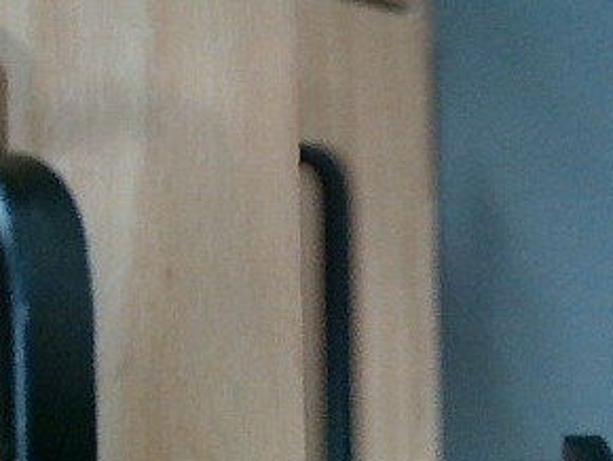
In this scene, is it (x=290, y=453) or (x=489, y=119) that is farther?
(x=489, y=119)

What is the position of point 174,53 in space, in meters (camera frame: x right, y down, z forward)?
(-0.031, -0.042, 0.192)

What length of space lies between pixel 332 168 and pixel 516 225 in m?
0.109

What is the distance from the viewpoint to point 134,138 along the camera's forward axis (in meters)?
0.184

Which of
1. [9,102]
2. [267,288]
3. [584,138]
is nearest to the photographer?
[9,102]

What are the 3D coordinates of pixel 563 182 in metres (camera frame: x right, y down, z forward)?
(0.111, -0.021, 0.344)

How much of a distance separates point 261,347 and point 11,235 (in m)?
0.095

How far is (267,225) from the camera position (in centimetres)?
21.1

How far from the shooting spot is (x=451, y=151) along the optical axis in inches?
14.69

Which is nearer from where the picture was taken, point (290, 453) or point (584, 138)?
point (290, 453)

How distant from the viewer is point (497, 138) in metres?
0.359

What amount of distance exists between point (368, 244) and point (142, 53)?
150mm

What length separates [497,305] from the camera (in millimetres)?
366

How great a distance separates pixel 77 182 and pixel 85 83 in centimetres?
2.1

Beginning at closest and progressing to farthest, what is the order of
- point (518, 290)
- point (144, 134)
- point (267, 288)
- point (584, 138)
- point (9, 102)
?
1. point (9, 102)
2. point (144, 134)
3. point (267, 288)
4. point (584, 138)
5. point (518, 290)

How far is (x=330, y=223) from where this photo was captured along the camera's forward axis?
0.288 meters

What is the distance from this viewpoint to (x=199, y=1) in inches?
7.77

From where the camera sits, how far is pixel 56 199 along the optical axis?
0.433 feet

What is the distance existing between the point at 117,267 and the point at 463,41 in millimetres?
236

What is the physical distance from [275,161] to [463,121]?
17.6 centimetres

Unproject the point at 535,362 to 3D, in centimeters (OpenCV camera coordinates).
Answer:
(10.1, 5.8, 35.8)

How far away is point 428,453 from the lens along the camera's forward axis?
13.58 inches
